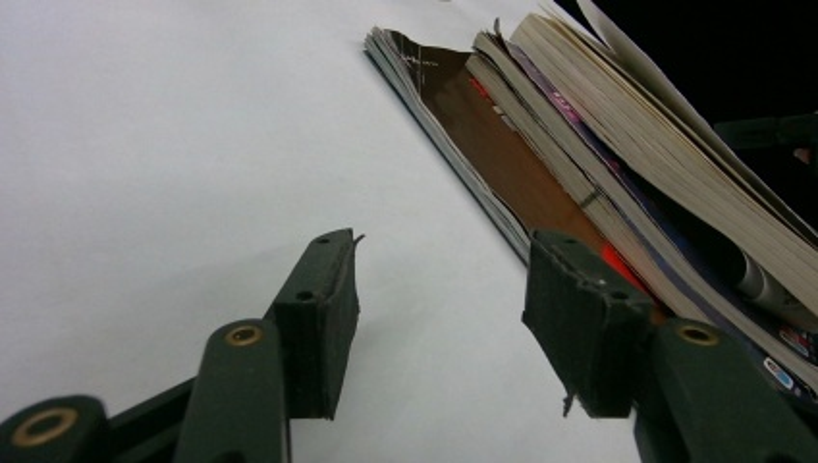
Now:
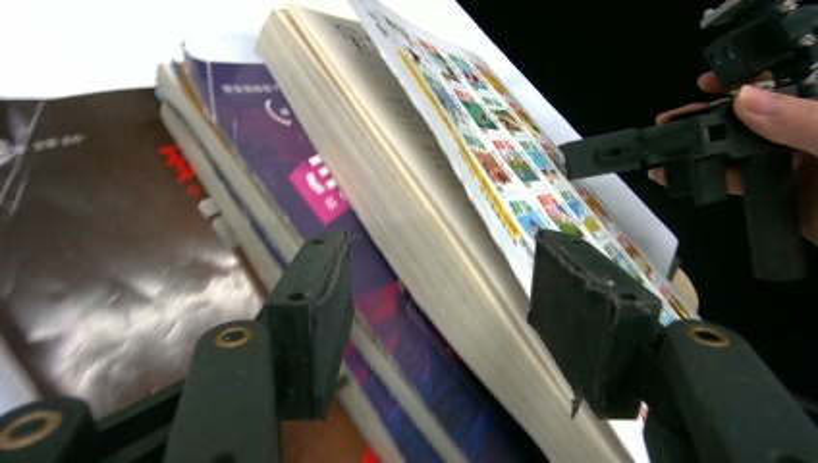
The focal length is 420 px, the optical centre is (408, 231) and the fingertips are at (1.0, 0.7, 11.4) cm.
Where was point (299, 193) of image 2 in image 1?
[556, 107]
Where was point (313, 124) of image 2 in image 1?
[556, 75]
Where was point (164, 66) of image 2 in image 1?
[480, 34]
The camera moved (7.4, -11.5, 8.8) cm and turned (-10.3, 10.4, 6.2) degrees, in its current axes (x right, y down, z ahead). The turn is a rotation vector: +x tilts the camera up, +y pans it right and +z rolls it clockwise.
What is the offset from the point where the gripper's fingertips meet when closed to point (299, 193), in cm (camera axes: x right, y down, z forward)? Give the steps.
Same point in image 1: (556, 107)
Lens distortion: small
With the camera's turn undone = (556, 107) rotated by (10.3, -10.4, -6.2) degrees = (464, 15)
Disparity in y = 15 - 193 = -178 px
Pixels from centre = 15 - 231 = -216 px
Depth = (focal length · move down - pixels from centre · move ahead) / disparity = (420 · (-11.5) - (-216) · 8.8) / (-178) = (-4830 - (-1900.8)) / (-178) = -2929.2 / (-178) = 16.5 cm
Right of the camera = (x - centre x) · depth / focal length = (299 - 408) · 16.5 / 420 = -4.3 cm
Down from the camera = (y - centre y) · depth / focal length = (193 - 231) · 16.5 / 420 = -1.5 cm
From the fingertips = (right, down, depth) - fingertips = (-4.3, -1.5, 16.5) - (1.0, 0.7, 11.4) = (-5.3, -2.2, 5.1) cm
Is that point where the fingertips would close? no
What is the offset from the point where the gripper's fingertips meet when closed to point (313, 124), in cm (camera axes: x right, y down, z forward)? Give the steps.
Same point in image 1: (556, 75)
Lens distortion: small
With the camera's turn undone = (556, 75) rotated by (10.3, -10.4, -6.2) degrees = (462, -21)
Disparity in x = 462 - 313 = 149 px
Pixels from centre = 462 - 408 = 54 px
Depth = (focal length · move right - pixels from centre · move ahead) / disparity = (420 · 7.4 - 54 · 8.8) / 149 = (3108 - 475.2) / 149 = 2632.8 / 149 = 17.7 cm
Right of the camera = (x - centre x) · depth / focal length = (313 - 408) · 17.7 / 420 = -4.0 cm
Down from the camera = (y - centre y) · depth / focal length = (124 - 231) · 17.7 / 420 = -4.5 cm
From the fingertips = (right, down, depth) - fingertips = (-4.0, -4.5, 17.7) - (1.0, 0.7, 11.4) = (-5.0, -5.2, 6.3) cm
Is that point where the fingertips would close? no
